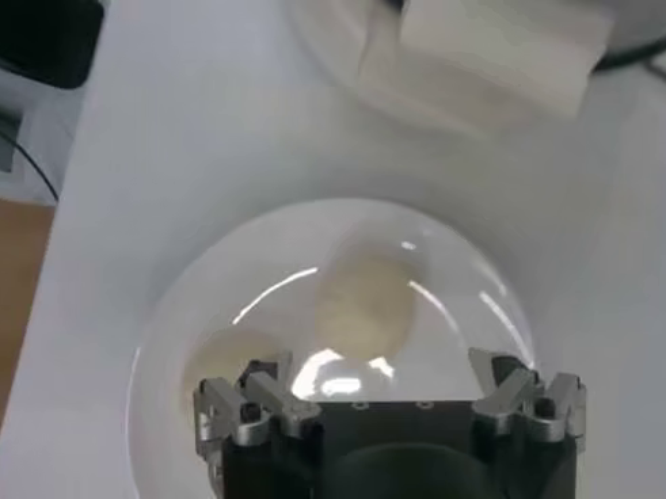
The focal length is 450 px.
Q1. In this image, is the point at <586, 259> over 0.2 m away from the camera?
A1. Yes.

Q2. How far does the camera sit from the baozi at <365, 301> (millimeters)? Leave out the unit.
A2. 349

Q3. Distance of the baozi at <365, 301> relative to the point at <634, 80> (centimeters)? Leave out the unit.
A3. 30.6

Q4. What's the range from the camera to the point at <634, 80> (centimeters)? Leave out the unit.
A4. 37.7

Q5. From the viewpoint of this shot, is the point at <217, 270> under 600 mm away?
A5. Yes.

